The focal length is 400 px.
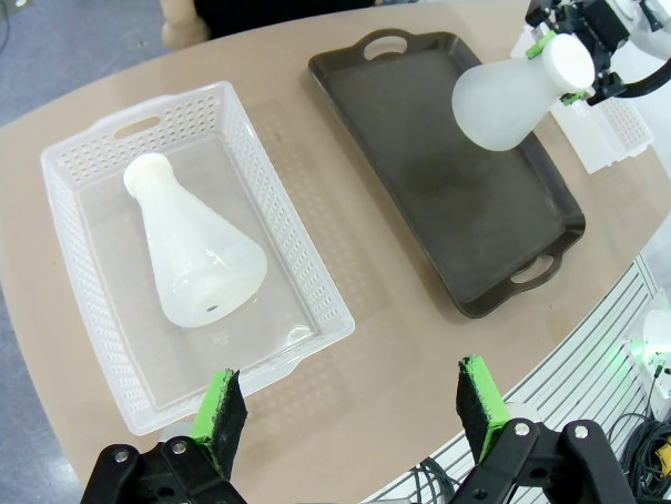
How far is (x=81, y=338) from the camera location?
13.59 inches

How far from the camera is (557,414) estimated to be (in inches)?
23.87

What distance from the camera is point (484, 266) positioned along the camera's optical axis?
48.0 cm

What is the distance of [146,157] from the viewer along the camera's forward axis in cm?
36.3

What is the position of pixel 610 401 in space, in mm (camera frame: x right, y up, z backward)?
(566, -302, -648)

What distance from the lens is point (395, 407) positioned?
0.405 metres

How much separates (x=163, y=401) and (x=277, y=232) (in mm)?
207

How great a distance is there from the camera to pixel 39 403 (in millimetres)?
948

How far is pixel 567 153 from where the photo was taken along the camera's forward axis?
597mm

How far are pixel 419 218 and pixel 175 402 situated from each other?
34.2 cm

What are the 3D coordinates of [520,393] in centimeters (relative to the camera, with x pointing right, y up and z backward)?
(30.6, -23.1, -58.7)

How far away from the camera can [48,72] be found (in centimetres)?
129.5

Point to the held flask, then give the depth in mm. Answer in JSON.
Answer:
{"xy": [509, 96], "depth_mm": 355}

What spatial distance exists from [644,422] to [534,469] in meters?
0.907

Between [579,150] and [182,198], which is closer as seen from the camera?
[182,198]

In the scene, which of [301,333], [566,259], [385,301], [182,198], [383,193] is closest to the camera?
[182,198]

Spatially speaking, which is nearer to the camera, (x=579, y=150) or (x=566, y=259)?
(x=566, y=259)

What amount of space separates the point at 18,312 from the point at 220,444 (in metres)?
0.379
